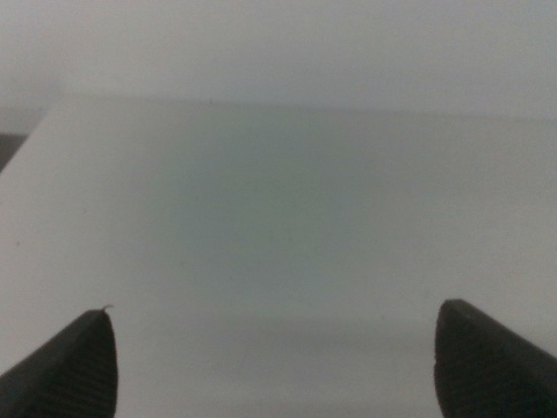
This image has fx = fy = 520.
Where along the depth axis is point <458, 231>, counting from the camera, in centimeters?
43.0 cm, roughly.
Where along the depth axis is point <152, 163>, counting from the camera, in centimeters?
49.0 cm, roughly.
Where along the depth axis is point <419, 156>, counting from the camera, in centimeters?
53.7 cm, roughly.
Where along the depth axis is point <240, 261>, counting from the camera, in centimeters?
37.9 cm, roughly.
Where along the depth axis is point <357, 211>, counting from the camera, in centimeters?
44.5 cm, roughly.
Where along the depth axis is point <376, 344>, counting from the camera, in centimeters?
32.4 cm, roughly.
